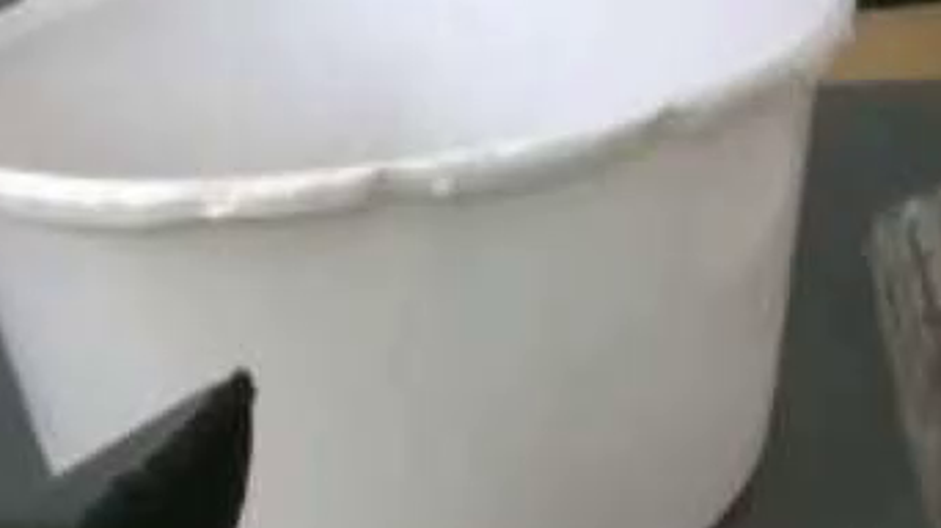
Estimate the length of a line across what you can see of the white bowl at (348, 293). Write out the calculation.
True size ≈ 17.4 cm
Endpoints: (7, 350), (794, 219)
Apparent size = √((794 - 7)² + (350 - 219)²) = 798 px
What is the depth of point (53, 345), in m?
0.274
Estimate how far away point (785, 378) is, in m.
0.390
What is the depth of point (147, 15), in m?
0.391
